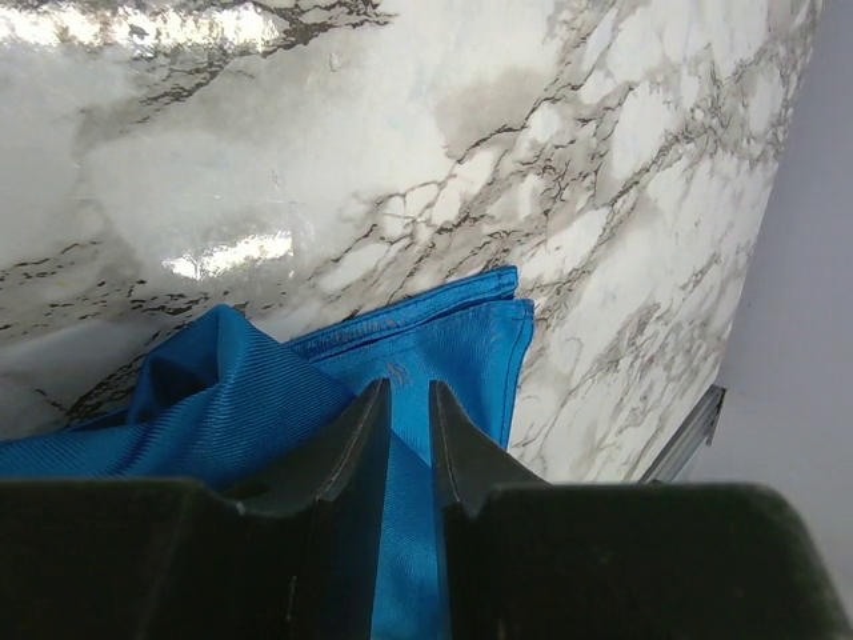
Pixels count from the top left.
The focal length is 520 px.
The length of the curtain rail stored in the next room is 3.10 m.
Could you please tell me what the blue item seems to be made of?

It seems to be made of woven fabric with stitched edges.

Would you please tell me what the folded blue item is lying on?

A marble-patterned surface

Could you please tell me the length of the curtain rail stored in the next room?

The curtain rail is 3.10 m long.

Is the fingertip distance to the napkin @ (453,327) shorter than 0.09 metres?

Yes.

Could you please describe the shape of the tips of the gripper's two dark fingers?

Tapered and narrow

